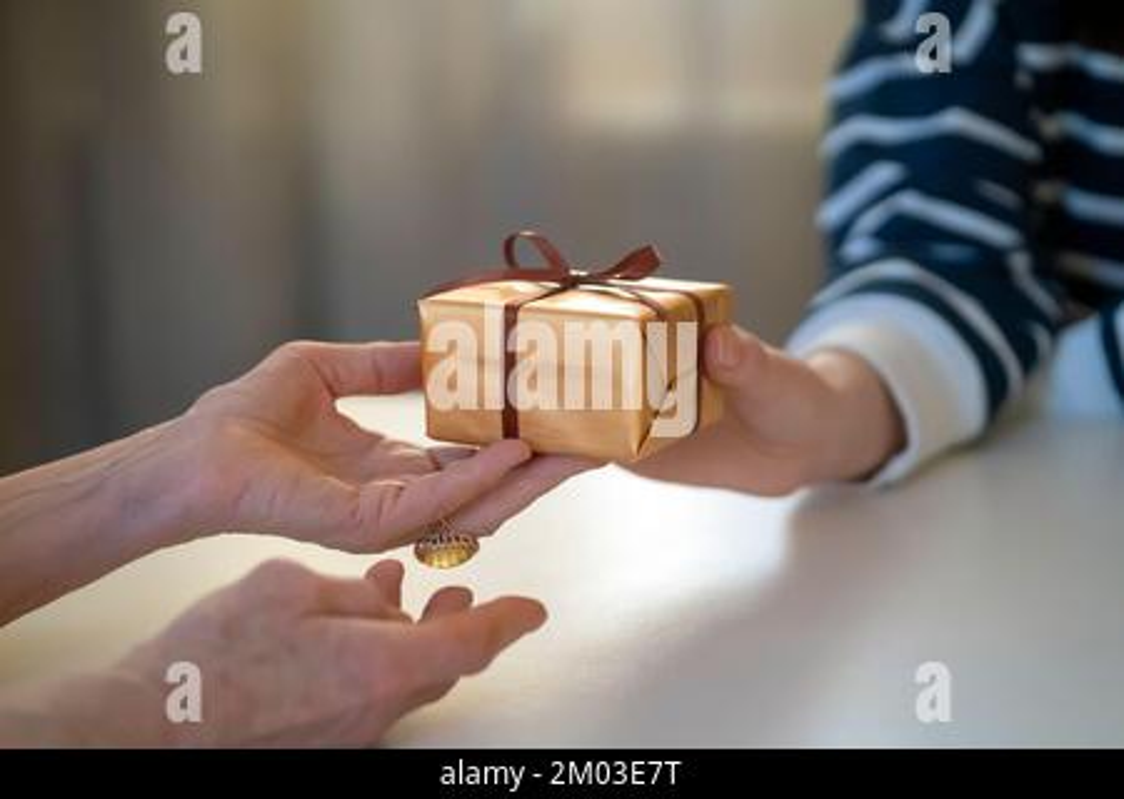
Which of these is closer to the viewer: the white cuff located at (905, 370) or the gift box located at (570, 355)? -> gift box
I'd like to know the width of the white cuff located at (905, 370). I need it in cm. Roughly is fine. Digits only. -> 7
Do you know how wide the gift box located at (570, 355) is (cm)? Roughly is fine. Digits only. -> 8
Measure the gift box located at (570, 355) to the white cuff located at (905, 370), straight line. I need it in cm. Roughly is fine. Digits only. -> 23
